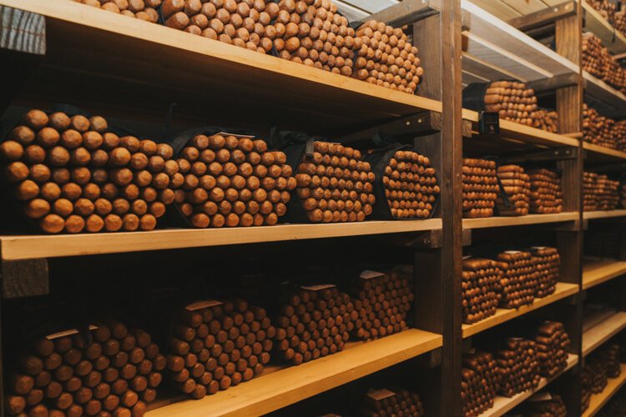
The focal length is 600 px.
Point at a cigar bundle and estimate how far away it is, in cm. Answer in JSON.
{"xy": [232, 183], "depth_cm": 78.9}
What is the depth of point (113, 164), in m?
0.689
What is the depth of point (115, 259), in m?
0.930
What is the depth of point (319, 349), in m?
0.930
